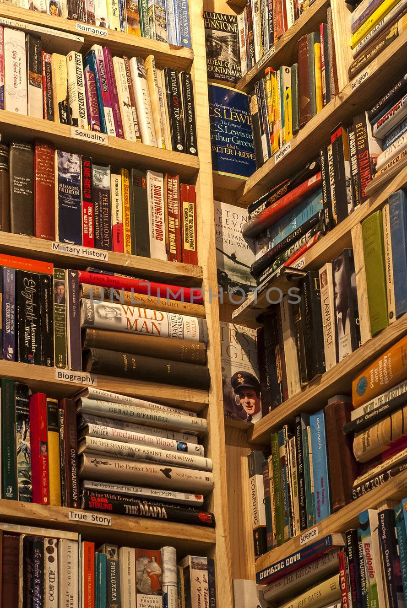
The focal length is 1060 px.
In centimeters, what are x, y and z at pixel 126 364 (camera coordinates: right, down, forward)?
(-20, 15, 268)

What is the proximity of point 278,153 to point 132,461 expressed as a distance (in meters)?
1.06

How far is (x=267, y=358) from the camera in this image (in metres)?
3.02

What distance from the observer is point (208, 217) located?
9.87ft

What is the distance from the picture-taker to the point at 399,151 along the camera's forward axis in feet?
8.37

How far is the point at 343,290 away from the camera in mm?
2677

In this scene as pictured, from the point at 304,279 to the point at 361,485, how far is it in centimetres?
63

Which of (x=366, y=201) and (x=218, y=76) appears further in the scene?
(x=218, y=76)

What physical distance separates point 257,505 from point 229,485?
3.8 inches

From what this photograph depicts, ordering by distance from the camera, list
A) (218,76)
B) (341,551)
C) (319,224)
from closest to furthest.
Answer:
1. (341,551)
2. (319,224)
3. (218,76)

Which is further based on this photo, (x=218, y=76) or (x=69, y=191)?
(x=218, y=76)

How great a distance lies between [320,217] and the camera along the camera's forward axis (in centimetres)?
286

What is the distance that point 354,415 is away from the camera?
2.54m

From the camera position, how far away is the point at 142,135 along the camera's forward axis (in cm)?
302

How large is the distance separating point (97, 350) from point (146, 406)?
0.19 meters

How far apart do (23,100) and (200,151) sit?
0.55m

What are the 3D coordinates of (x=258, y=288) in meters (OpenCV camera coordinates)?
(0.15, -0.04, 2.93)

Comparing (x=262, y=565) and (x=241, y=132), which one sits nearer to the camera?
(x=262, y=565)

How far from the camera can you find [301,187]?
296cm

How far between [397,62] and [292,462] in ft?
3.46

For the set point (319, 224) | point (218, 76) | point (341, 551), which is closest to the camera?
point (341, 551)

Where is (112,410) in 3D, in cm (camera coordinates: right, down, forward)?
(-22, 26, 260)

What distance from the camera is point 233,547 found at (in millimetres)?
2844
